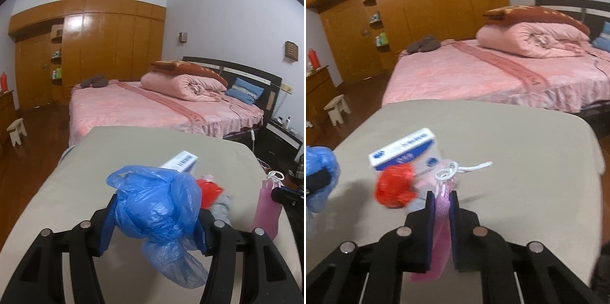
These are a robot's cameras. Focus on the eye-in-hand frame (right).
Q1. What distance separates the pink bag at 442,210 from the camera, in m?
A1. 0.113m

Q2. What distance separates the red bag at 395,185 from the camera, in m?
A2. 0.212m

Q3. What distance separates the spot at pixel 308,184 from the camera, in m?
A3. 0.125m

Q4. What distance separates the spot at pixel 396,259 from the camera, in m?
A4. 0.061m

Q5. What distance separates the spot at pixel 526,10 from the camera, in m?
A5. 0.769m

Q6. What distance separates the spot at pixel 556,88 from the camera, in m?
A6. 0.703m

